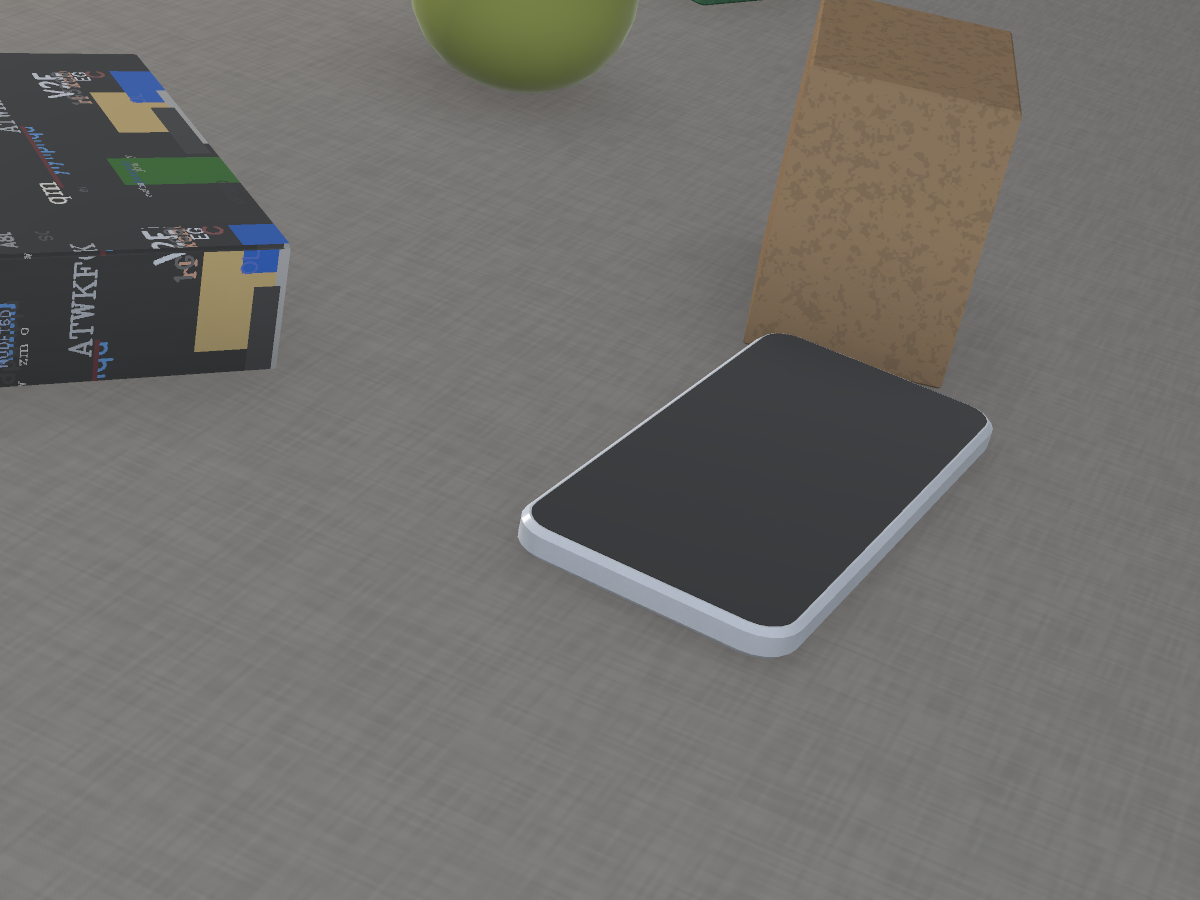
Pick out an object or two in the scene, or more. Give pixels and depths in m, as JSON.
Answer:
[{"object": "box", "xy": [887, 186], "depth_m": 0.557}]

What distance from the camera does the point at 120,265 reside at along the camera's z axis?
0.49 meters

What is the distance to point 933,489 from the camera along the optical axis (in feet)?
1.69

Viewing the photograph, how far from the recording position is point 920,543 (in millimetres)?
504

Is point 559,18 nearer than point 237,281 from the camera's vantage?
No

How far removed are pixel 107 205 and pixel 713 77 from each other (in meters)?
0.34

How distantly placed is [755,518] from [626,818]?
0.11 metres

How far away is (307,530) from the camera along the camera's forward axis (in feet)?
1.50

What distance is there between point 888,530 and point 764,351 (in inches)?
3.53

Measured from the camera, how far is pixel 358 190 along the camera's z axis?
630 millimetres

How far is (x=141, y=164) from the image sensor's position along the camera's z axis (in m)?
0.53

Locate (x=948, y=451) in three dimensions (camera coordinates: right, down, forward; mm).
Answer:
(90, 0, 532)

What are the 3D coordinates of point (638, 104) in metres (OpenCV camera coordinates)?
(0.014, -0.125, 0.747)

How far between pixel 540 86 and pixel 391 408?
0.769ft

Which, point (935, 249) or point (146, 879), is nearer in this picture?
point (146, 879)

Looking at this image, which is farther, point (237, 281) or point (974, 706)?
point (237, 281)

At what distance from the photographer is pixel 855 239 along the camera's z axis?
1.856 ft

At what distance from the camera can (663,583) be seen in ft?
1.48
